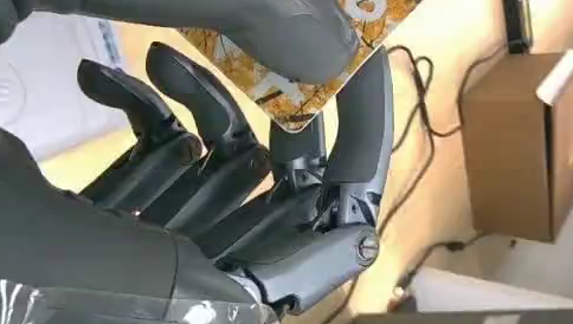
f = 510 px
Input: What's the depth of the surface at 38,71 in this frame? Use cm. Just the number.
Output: 27.1
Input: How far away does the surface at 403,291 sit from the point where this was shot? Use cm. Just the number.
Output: 61.6
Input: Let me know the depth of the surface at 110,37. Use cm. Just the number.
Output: 29.4
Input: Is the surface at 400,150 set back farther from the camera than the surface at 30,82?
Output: Yes.
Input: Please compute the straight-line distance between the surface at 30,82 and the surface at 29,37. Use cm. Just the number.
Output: 2.2
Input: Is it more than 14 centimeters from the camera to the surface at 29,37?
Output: Yes.
